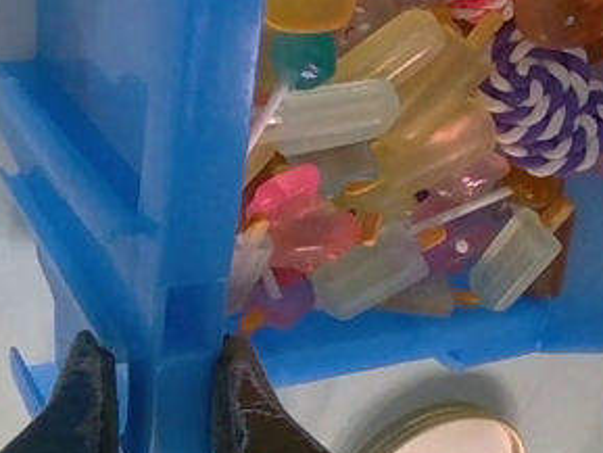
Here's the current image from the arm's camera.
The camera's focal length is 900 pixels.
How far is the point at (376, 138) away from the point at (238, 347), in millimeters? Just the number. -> 84
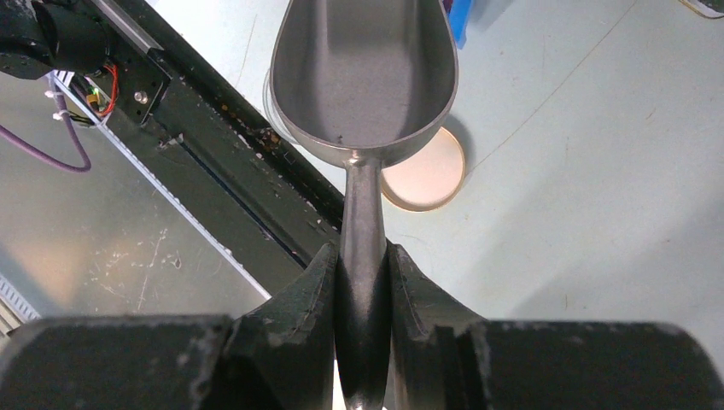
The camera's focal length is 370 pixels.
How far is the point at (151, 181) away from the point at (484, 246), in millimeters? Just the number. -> 392
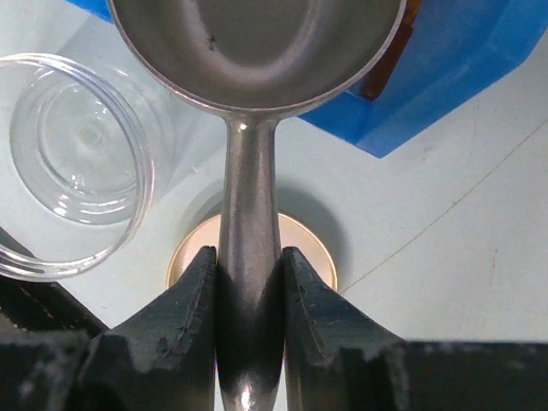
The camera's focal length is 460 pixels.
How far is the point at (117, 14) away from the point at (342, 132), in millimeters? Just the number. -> 86
